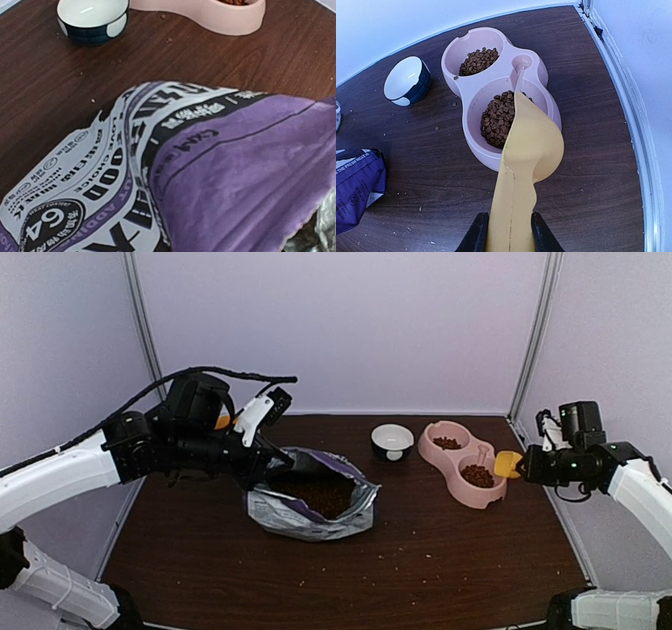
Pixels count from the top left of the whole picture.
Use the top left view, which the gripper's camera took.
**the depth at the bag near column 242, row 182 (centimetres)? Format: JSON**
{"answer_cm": 8.1}

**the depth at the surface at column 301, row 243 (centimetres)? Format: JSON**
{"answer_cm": 15.5}

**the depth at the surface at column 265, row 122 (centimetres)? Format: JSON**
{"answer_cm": 10.8}

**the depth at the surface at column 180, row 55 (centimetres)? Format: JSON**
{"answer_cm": 47.0}

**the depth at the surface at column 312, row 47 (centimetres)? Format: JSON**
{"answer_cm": 51.2}

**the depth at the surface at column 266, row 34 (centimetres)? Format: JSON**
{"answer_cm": 51.3}

